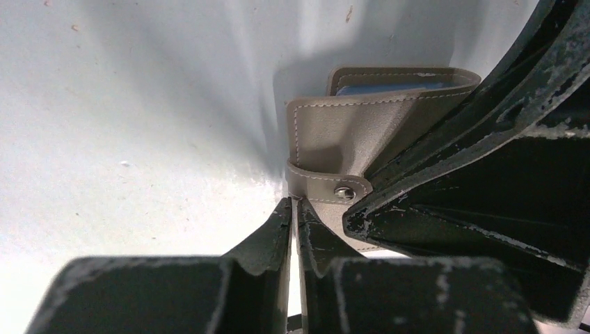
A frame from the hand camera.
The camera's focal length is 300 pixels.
[INFO] forward gap from the gripper tips along the gripper's axis to the card holder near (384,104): 0.016 meters
[INFO] left or right from the fingertips to the card holder: right
